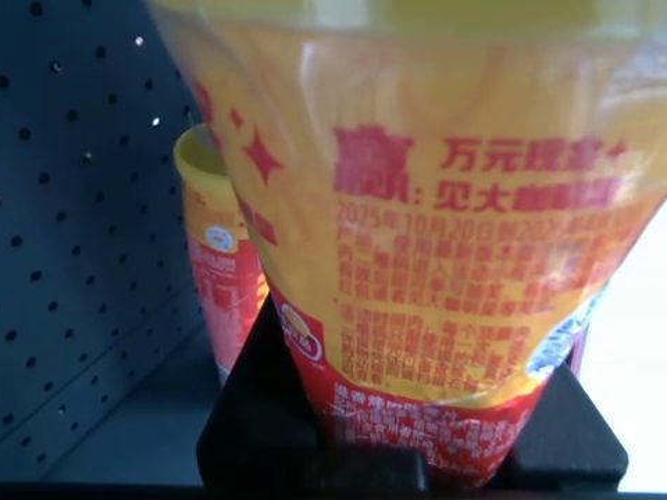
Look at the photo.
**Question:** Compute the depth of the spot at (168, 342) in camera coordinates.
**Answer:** 0.360 m

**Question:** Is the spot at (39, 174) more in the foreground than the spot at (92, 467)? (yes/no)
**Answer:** yes

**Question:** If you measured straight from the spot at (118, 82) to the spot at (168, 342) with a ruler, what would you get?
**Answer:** 0.193 m

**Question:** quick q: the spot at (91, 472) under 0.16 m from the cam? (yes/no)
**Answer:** no

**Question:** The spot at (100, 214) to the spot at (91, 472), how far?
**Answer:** 0.171 m

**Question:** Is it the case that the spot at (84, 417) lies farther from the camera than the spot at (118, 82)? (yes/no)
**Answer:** yes

